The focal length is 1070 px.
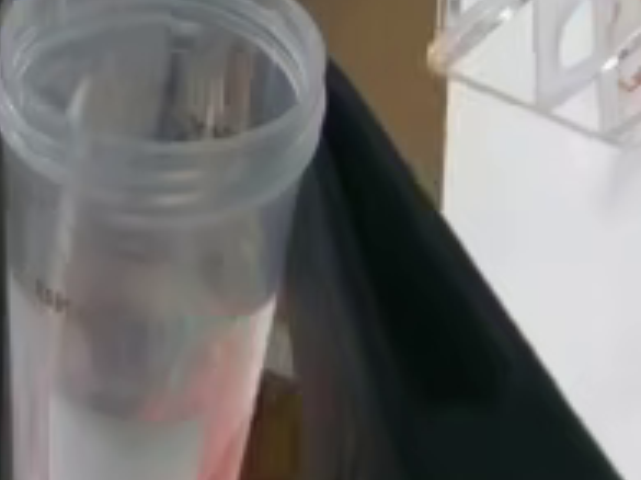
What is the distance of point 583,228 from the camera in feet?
1.247

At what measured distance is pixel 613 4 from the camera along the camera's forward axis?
13.56 inches

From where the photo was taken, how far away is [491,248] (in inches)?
16.61

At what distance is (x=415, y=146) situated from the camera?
7.036 feet

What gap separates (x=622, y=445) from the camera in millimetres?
332

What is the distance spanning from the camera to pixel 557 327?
1.227ft
